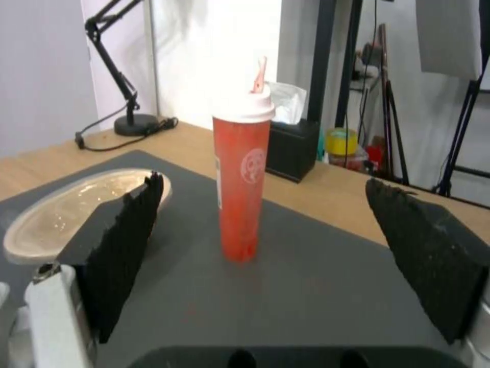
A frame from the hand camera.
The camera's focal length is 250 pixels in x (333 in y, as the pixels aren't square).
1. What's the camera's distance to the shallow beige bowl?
0.375m
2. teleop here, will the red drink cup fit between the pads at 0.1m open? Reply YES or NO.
YES
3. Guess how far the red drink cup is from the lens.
0.329m
